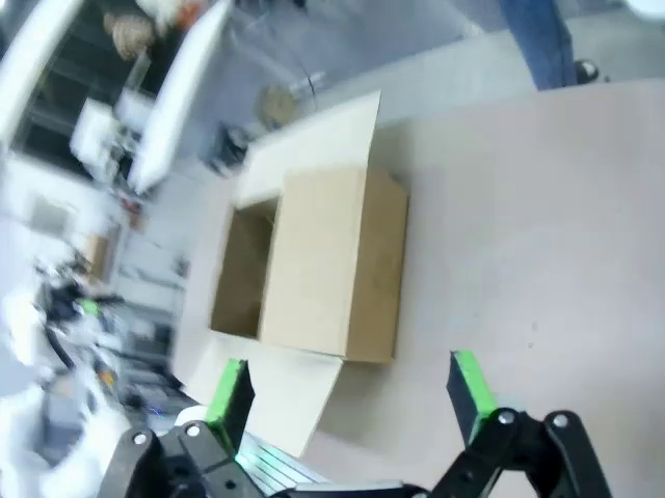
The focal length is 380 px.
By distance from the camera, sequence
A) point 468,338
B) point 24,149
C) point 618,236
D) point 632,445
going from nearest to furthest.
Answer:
point 632,445, point 618,236, point 468,338, point 24,149

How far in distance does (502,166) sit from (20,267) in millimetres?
5550

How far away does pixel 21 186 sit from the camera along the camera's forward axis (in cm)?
373.0

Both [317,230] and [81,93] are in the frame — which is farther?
[81,93]

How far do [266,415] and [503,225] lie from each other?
0.391 meters

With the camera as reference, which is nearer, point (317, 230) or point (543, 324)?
point (543, 324)

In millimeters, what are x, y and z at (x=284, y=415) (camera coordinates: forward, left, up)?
(444, 62, -199)

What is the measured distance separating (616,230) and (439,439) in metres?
0.325

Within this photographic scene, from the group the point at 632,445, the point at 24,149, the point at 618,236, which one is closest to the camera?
the point at 632,445

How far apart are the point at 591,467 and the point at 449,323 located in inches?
15.71

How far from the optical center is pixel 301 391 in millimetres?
448

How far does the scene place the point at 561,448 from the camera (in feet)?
0.250

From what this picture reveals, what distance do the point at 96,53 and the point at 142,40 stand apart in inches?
29.89

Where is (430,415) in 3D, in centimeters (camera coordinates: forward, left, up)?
(43.8, -12.4, -20.0)

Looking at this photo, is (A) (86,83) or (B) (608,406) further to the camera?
(A) (86,83)

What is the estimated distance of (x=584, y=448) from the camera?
0.240ft

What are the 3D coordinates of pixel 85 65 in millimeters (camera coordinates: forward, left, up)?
(4100, 3577, 2779)

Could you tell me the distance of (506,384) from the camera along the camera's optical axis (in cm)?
38.1

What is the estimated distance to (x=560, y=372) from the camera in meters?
0.339

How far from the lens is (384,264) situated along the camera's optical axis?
1.636ft

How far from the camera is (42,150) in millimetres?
3884

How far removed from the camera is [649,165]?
0.307 metres

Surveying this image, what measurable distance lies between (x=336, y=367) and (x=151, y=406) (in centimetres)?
210.3
